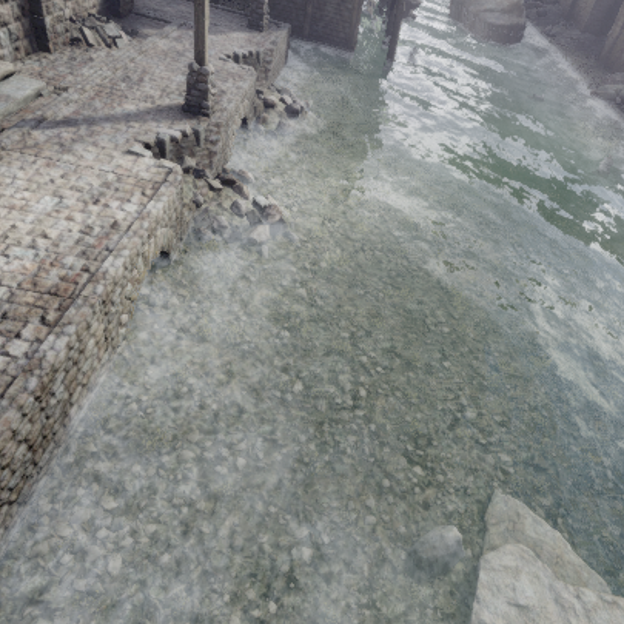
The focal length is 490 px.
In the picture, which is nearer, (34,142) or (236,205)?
(34,142)

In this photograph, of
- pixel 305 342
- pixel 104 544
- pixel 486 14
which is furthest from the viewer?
pixel 486 14

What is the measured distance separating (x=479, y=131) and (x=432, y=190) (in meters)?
8.27

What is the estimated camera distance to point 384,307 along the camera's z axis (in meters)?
12.6

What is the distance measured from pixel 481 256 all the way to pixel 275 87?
11.4 meters

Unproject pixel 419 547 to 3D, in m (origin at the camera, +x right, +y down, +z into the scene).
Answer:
(1.81, 3.88, 8.01)

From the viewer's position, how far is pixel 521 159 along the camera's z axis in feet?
72.9

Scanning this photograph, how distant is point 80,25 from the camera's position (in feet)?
56.1

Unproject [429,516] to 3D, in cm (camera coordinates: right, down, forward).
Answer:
(213, 367, 869)

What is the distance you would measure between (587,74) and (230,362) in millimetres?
36594

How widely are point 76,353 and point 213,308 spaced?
3.57 metres

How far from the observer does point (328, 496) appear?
8637mm

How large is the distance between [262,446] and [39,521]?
11.1ft

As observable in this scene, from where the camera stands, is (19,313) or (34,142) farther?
(34,142)

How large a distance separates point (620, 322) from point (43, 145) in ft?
52.6

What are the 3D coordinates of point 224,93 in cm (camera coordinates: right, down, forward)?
(-267, -692, 1593)

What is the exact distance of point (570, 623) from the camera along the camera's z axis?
7.24 m

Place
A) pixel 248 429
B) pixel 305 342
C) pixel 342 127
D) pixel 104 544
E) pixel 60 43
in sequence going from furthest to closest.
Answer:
1. pixel 342 127
2. pixel 60 43
3. pixel 305 342
4. pixel 248 429
5. pixel 104 544

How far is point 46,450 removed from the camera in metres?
7.79

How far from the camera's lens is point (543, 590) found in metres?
7.58

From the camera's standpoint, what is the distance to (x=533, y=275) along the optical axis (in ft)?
49.8

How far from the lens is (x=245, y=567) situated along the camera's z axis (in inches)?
300

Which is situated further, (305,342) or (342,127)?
(342,127)
